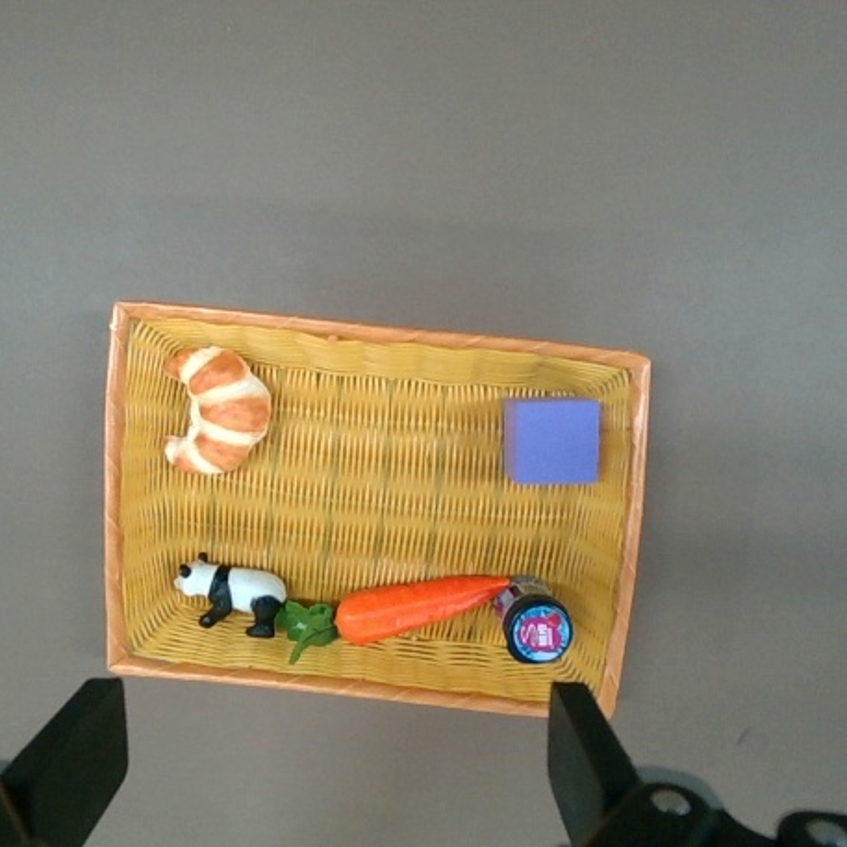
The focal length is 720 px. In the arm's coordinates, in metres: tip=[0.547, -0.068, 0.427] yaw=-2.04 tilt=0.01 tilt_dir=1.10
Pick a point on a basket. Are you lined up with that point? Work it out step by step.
Basket: at (373, 482)
Spot straight below the gripper: (378, 482)
Offset right in the image ≈ -0.003 m
Offset up in the image ≈ 0.000 m
Image right, in the arm's axes = (cos(yaw), sin(yaw)) = (cos(-2.04), sin(-2.04)) = (-0.452, -0.892)
Image up, in the arm's axes = (-sin(yaw), cos(yaw)) = (0.892, -0.452)
Move = offset right × image right + offset up × image up = -0.003 × (-0.452, -0.892) + 0.000 × (0.892, -0.452) = (0.001, 0.003) m
Goal = tip + move = (0.547, -0.068) + (0.001, 0.003) = (0.548, -0.065) m
Length of the move = √(0.001² + 0.003²) = 0.003 m
Lined up (within 0.02 m)? 0.003 < 0.02, so yes
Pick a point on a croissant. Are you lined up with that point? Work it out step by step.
Croissant: at (230, 399)
Spot straight below the gripper: (378, 482)
Offset right in the image ≈ -0.108 m
Offset up in the image ≈ 0.071 m
Image right, in the arm's axes = (cos(yaw), sin(yaw)) = (cos(-2.04), sin(-2.04)) = (-0.452, -0.892)
Image up, in the arm's axes = (-sin(yaw), cos(yaw)) = (0.892, -0.452)
Move = offset right × image right + offset up × image up = -0.108 × (-0.452, -0.892) + 0.071 × (0.892, -0.452) = (0.112, 0.064) m
Goal = tip + move = (0.547, -0.068) + (0.112, 0.064) = (0.659, -0.004) m
Length of the move = √(0.112² + 0.064²) = 0.129 m
Lined up (within 0.02 m)? 0.129 ≥ 0.02, so no
